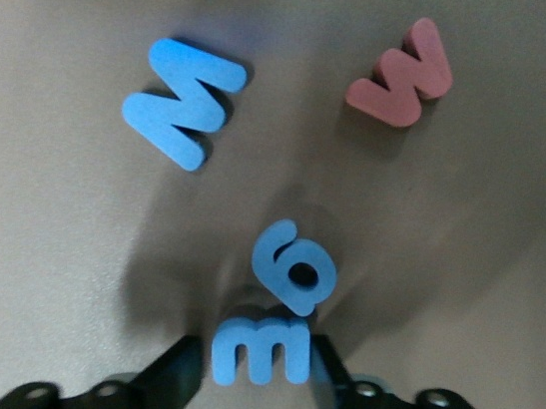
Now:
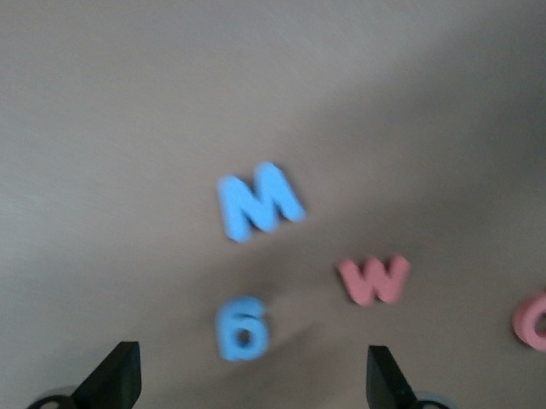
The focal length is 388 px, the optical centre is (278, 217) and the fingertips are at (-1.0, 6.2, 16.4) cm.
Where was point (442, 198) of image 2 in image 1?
out of view
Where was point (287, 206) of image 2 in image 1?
[218, 75]
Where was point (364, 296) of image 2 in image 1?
[406, 111]
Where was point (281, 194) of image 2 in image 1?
[199, 66]
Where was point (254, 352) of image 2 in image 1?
[324, 289]
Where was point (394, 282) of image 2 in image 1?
[431, 60]
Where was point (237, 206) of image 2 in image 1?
[163, 127]
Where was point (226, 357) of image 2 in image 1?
[299, 314]
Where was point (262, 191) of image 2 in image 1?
[173, 83]
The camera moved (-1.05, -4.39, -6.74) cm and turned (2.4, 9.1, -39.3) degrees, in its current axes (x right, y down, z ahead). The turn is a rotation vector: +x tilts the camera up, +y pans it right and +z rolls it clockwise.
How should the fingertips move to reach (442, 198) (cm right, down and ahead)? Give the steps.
Same point in image 1: out of view, so can't triangulate
Depth by eye ≈ 20.5 cm
Right of the camera = (x - centre x) * depth / focal length = (442 - 278) * 20.5 / 388 = 8.7 cm
Down from the camera = (y - centre y) * depth / focal length = (198 - 217) * 20.5 / 388 = -1.0 cm
Offset = (right, down, depth) - fingertips = (8.7, -1.0, 20.5) - (-1.0, 6.2, 16.4) = (9.7, -7.2, 4.1) cm
Would the fingertips close on that exact spot? no
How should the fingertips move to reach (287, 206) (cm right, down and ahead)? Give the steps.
Same point in image 1: (218, 75)
Lens distortion: small
With the camera's turn undone = (218, 75) rotated by (-2.4, -9.1, 39.3) degrees = (259, 64)
Parallax in y = 64 - 206 = -142 px
Pixels from centre = 64 - 217 = -153 px
Depth = (focal length * move down - pixels from centre * move ahead) / parallax = (388 * (-4.39) - (-153) * (-6.74)) / (-142) = (-1703.32 - 1031.22) / (-142) = -2734.54 / (-142) = 19.3 cm
Right of the camera = (x - centre x) * depth / focal length = (287 - 278) * 19.3 / 388 = 0.4 cm
Down from the camera = (y - centre y) * depth / focal length = (206 - 217) * 19.3 / 388 = -0.5 cm
Offset = (right, down, depth) - fingertips = (0.4, -0.5, 19.3) - (-1.0, 6.2, 16.4) = (1.4, -6.7, 2.9) cm
Would the fingertips close on that exact spot? no
